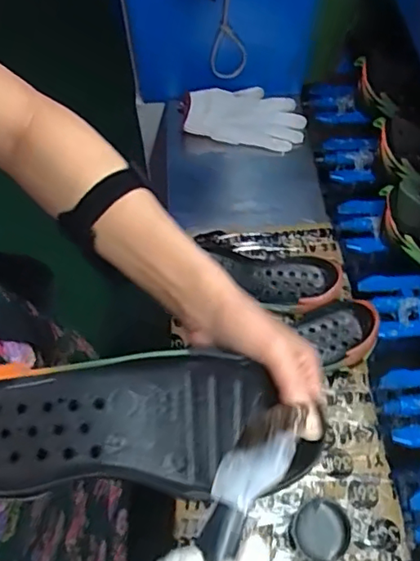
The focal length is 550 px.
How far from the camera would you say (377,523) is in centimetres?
61.0

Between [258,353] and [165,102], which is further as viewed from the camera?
[165,102]

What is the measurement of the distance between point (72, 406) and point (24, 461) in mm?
41

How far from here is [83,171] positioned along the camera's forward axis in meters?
0.437

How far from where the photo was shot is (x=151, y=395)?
0.395m

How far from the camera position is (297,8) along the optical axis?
2.788 ft

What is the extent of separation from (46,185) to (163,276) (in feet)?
0.389

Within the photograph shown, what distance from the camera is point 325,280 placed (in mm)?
728

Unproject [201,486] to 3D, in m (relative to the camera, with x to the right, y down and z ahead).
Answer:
(-0.004, 0.128, 0.368)

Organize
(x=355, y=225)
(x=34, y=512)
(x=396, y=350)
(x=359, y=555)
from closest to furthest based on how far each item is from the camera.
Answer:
(x=34, y=512) < (x=359, y=555) < (x=355, y=225) < (x=396, y=350)

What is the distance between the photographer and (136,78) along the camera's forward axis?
0.943 metres

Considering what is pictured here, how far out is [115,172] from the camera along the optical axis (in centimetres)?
44.0

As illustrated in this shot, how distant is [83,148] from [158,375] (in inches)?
7.32

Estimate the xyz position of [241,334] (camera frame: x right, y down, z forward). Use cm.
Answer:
(2.2, 3.6, 39.0)

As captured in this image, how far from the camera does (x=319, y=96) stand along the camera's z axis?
3.191 ft

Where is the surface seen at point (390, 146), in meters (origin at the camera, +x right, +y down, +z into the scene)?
(0.281, -0.208, 0.828)

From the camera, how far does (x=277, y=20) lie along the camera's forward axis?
2.846 feet

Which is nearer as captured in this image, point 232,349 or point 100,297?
point 232,349

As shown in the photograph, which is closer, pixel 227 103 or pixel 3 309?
pixel 3 309

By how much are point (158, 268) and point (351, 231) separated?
49.6 centimetres

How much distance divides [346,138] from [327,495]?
576 millimetres

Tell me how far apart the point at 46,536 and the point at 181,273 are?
0.309 metres

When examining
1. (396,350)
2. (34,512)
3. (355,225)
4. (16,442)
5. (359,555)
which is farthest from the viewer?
(396,350)
